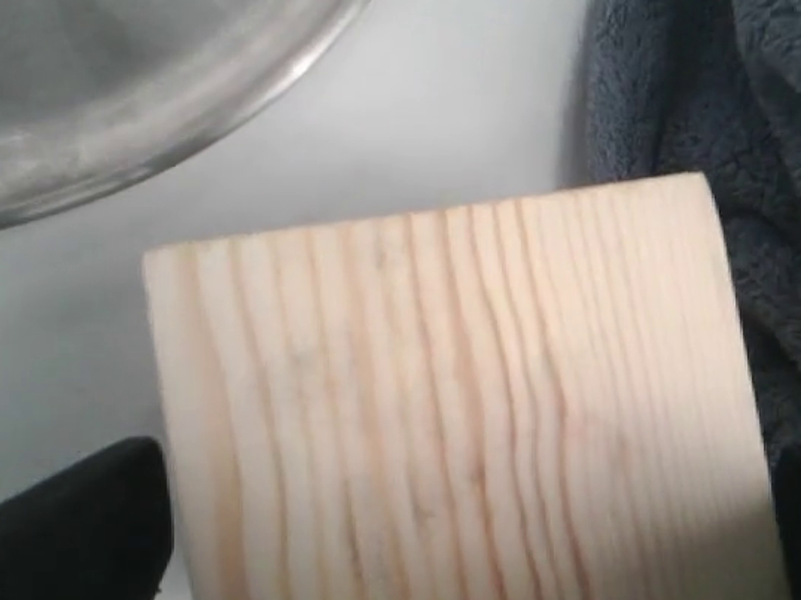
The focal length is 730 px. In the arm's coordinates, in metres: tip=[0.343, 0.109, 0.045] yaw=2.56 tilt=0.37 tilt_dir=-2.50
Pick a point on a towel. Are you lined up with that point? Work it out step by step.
Towel: pixel (800, 103)
Where the gripper would land: (470, 533)
Gap right in the image ≈ 0.067 m
Gap up in the image ≈ 0.080 m
Image right, in the arm's axes = (cos(yaw), sin(yaw)) = (cos(2.56), sin(2.56)) = (-0.836, 0.549)
Image up, in the arm's axes = (-sin(yaw), cos(yaw)) = (-0.549, -0.836)
Move = gap right · image right + gap up · image up = 0.067 · (-0.836, 0.549) + 0.080 · (-0.549, -0.836) = (-0.100, -0.030) m
New position = tip + move = (0.343, 0.109) + (-0.100, -0.030) = (0.243, 0.079) m
Length of the move = √((-0.100)² + (-0.030)²) = 0.104 m
Lined up (within 0.02 m)? 0.104 ≥ 0.02, so no
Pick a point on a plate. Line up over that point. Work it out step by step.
Plate: pixel (106, 90)
Where the gripper would land: (470, 533)
Gap right in the image ≈ -0.075 m
Gap up in the image ≈ 0.085 m
Image right, in the arm's axes = (cos(yaw), sin(yaw)) = (cos(2.56), sin(2.56)) = (-0.836, 0.549)
Image up, in the arm's axes = (-sin(yaw), cos(yaw)) = (-0.549, -0.836)
Move = gap right · image right + gap up · image up = -0.075 · (-0.836, 0.549) + 0.085 · (-0.549, -0.836) = (0.016, -0.112) m
New position = tip + move = (0.343, 0.109) + (0.016, -0.112) = (0.359, -0.003) m
Length of the move = √(0.016² + (-0.112)²) = 0.113 m
Already lined up (within 0.02 m)? 0.113 ≥ 0.02, so no
